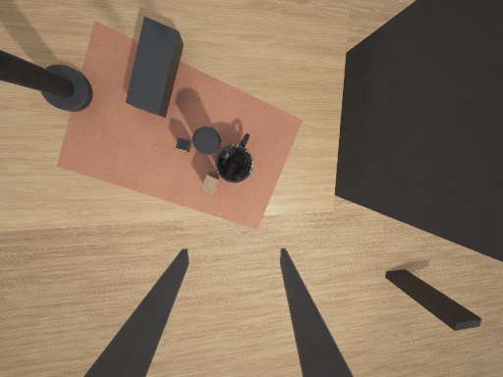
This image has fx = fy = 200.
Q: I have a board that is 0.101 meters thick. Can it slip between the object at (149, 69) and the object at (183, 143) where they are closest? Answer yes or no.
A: No
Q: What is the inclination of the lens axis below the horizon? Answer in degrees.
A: About 75 deg
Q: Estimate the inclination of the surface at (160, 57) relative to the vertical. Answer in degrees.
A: About 90 deg
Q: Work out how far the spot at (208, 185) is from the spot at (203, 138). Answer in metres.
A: About 0.111 meters
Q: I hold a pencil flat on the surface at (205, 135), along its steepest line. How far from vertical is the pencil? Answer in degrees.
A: About 90 deg
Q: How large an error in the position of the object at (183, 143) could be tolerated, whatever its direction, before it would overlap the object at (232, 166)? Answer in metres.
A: About 0.063 meters
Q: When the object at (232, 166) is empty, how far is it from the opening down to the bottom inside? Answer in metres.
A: About 0.074 meters
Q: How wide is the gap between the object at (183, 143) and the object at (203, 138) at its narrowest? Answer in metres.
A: About 0.013 meters
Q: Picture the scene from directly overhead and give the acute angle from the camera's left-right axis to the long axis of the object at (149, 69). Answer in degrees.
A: About 72 deg
